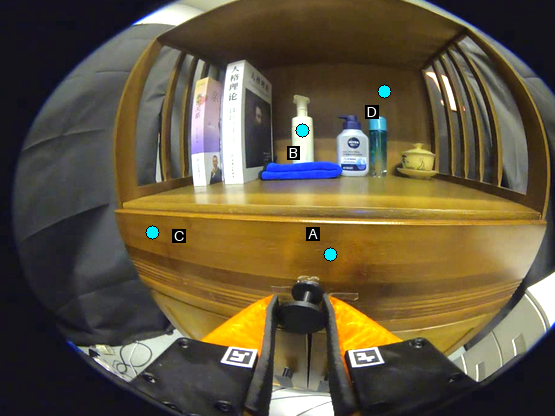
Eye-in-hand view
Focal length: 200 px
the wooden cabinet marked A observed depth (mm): 140
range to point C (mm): 197
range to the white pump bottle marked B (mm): 361
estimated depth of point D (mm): 373
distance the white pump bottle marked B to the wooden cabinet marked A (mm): 307
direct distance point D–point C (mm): 583
